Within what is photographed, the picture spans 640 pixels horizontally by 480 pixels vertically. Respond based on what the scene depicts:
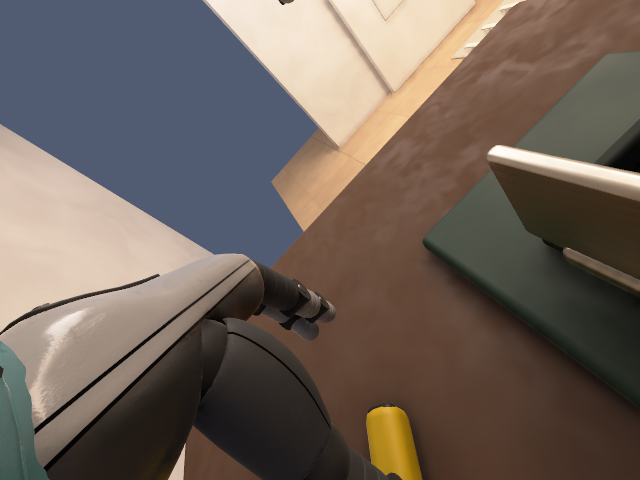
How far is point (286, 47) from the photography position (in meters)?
2.077

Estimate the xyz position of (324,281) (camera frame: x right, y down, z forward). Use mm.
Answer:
(4, 41, 304)

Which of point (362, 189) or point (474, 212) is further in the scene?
point (362, 189)

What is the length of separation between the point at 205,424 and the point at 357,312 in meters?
0.186

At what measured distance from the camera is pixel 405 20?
7.086 ft

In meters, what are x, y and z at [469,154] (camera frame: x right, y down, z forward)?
(0.129, -0.074, 0.264)

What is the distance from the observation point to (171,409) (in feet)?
0.198

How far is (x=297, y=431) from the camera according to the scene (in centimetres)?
8.0

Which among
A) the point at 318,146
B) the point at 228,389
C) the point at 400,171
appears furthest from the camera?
the point at 318,146

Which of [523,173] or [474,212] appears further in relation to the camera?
[474,212]

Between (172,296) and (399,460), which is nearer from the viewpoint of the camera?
(172,296)

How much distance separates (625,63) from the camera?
0.632 feet

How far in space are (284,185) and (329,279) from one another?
105.68 inches

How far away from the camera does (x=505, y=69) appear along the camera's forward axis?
29.4 cm

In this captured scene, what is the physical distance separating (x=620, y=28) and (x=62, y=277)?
177.0cm

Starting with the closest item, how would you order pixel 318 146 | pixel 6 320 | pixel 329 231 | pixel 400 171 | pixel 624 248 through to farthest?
pixel 624 248, pixel 400 171, pixel 329 231, pixel 6 320, pixel 318 146

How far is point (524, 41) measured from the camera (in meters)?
0.298

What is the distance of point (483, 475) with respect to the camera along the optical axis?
0.142 metres

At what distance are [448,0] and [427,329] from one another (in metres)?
2.799

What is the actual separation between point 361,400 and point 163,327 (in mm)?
175

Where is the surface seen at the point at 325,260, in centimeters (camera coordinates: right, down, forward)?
(0.6, 2.2, 32.2)

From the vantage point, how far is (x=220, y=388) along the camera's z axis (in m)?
0.074

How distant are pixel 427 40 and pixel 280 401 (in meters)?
2.784
